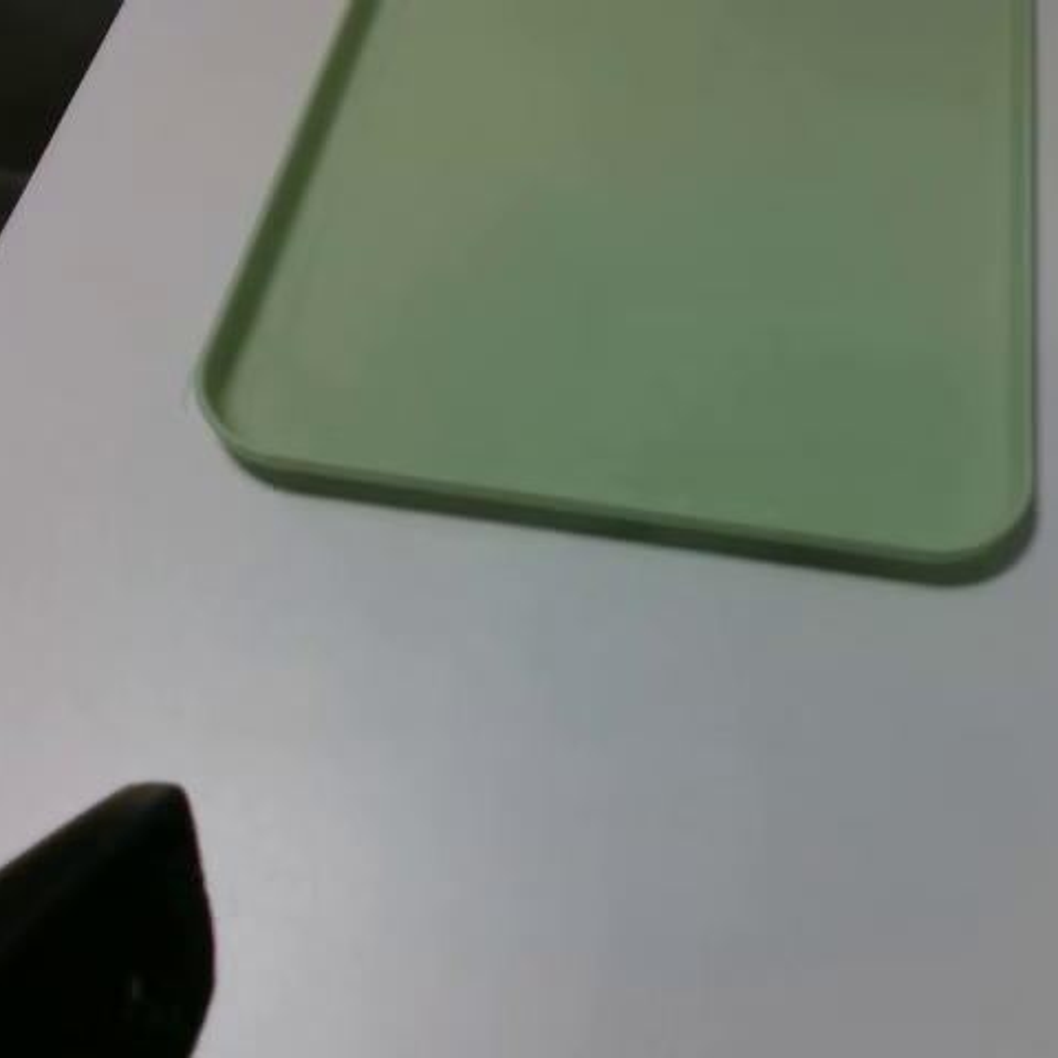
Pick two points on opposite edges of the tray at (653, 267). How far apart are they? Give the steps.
True size ≈ 26.9 cm
Edges: (232, 288), (1035, 292)
Apparent size = sqrt((1035 - 232)^2 + (292 - 288)^2) = 803 px
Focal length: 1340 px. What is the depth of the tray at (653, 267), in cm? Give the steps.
Distance = focal length * true size / apparent size = 1340 * 26.9 / 803 = 44.9 cm
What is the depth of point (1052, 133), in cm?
51.3
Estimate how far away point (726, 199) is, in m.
0.481
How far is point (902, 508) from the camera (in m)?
0.417
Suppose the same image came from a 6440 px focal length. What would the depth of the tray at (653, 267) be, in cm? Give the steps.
Distance = focal length * true size / apparent size = 6440 * 26.9 / 803 = 215.7 cm
